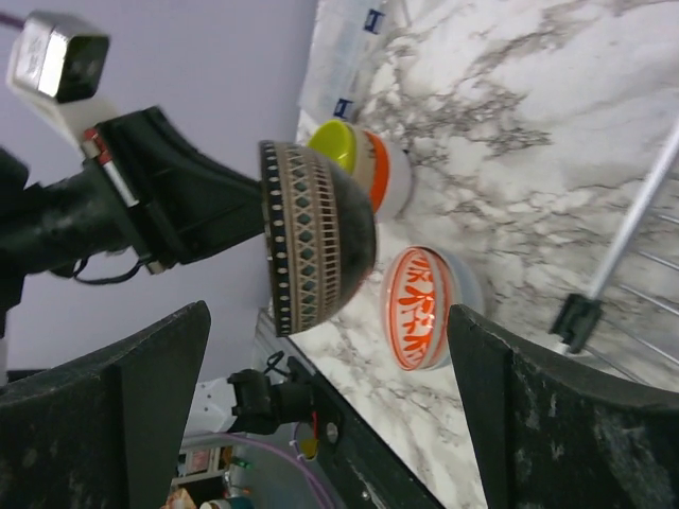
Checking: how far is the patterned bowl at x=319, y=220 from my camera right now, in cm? Close to 19.7 cm.
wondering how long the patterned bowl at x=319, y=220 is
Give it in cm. I make the patterned bowl at x=319, y=220 about 8.7 cm.
